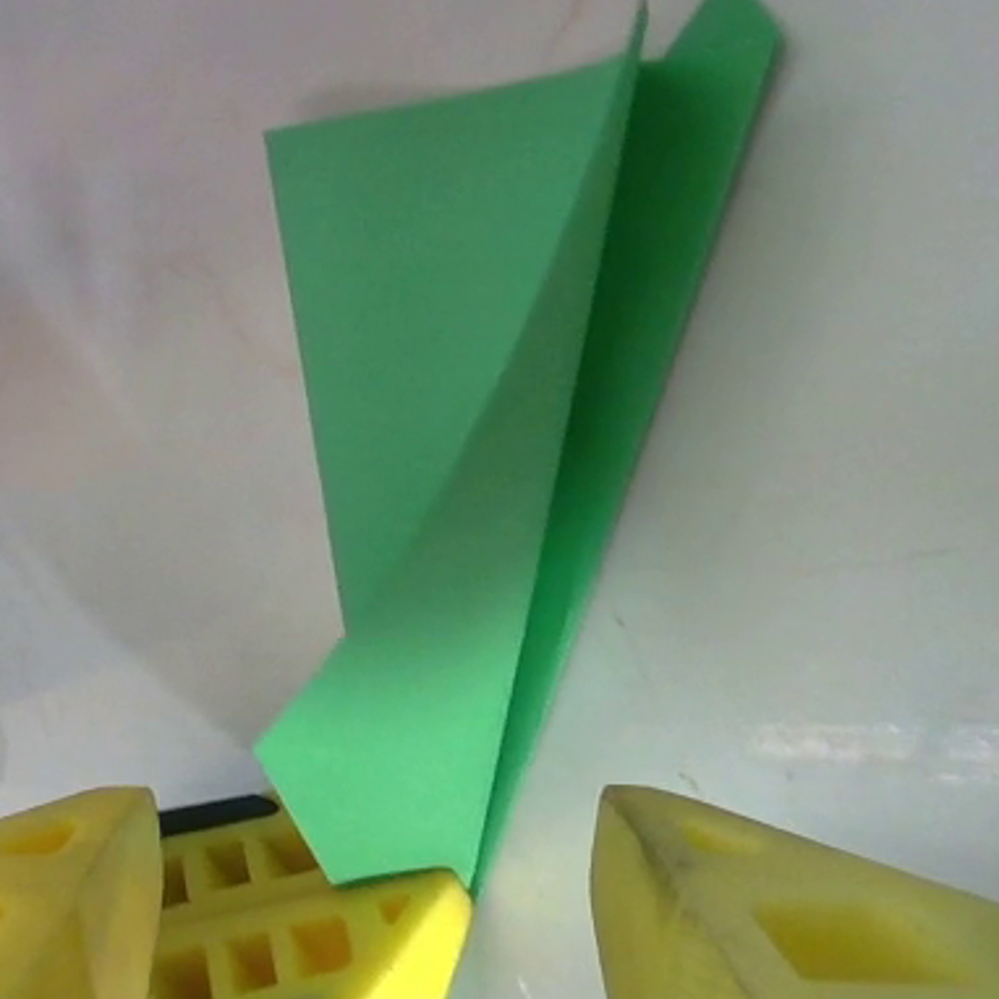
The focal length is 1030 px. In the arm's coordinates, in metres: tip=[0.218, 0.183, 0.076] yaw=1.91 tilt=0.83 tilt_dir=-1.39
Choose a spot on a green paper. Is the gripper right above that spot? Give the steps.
Green paper: pixel (500, 247)
Going straight down, the gripper lands at: (744, 610)
Offset right in the image ~ -0.044 m
Offset up in the image ~ 0.043 m
Image right, in the arm's axes = (cos(yaw), sin(yaw)) = (cos(1.91), sin(1.91)) = (-0.333, 0.943)
Image up, in the arm's axes = (-sin(yaw), cos(yaw)) = (-0.943, -0.333)
Move = offset right * image right + offset up * image up = -0.044 * (-0.333, 0.943) + 0.043 * (-0.943, -0.333) = (-0.026, -0.056) m
New position = tip + move = (0.218, 0.183) + (-0.026, -0.056) = (0.192, 0.127) m
Distance to move = sqrt((-0.026)**2 + (-0.056)**2) = 0.062 m
Lined up (within 0.02 m)? 0.062 >= 0.02, so no
